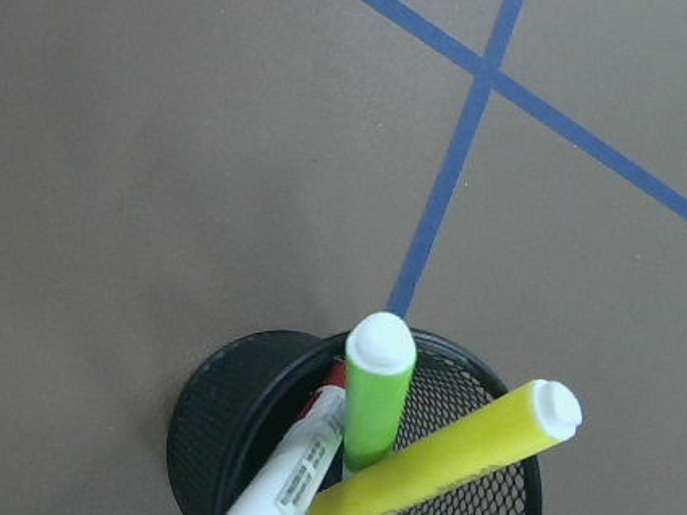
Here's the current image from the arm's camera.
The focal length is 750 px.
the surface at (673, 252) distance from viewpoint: 39 centimetres.
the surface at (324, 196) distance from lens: 30 centimetres.
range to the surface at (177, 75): 27 centimetres.
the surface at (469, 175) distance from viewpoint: 33 centimetres.
